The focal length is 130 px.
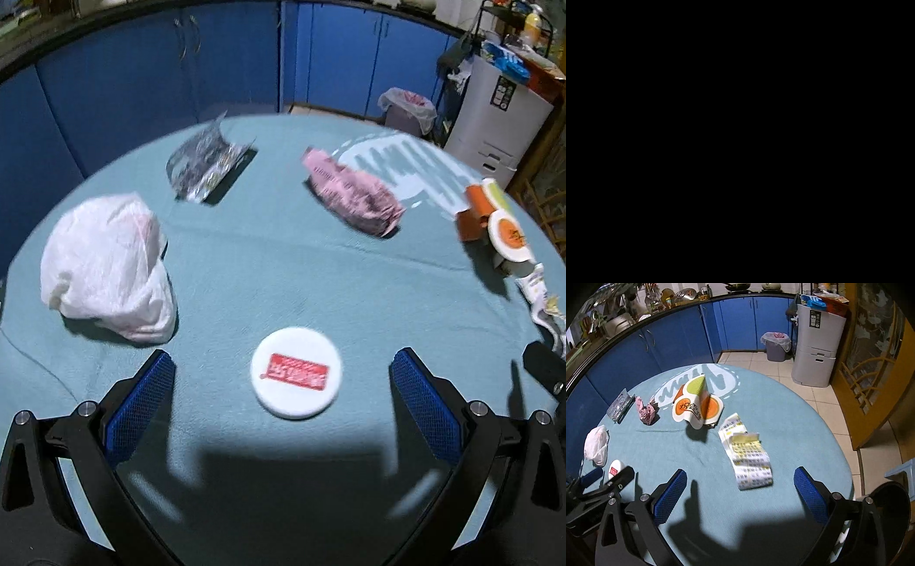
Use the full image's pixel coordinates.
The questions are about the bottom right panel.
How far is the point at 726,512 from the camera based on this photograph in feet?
0.336

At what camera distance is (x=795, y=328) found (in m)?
0.988

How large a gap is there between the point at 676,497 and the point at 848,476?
0.552 feet

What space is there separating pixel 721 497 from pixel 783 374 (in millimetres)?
1271

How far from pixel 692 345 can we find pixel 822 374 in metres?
1.103

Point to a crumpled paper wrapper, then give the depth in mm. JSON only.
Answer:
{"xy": [747, 457], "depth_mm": 107}

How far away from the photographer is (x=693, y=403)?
0.128m

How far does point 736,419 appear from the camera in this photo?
0.138m

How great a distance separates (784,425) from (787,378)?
1146 millimetres

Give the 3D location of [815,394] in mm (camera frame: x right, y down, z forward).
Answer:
(634, -304, 973)

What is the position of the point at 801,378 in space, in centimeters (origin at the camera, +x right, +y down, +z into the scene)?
(52.5, -45.1, 101.3)

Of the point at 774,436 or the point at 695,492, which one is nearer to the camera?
the point at 695,492

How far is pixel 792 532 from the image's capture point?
8.5 centimetres

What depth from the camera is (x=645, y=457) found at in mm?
141

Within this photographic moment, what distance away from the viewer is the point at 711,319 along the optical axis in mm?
1041

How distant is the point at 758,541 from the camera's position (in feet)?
0.278

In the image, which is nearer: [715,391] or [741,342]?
[715,391]

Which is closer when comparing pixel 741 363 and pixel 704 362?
pixel 704 362
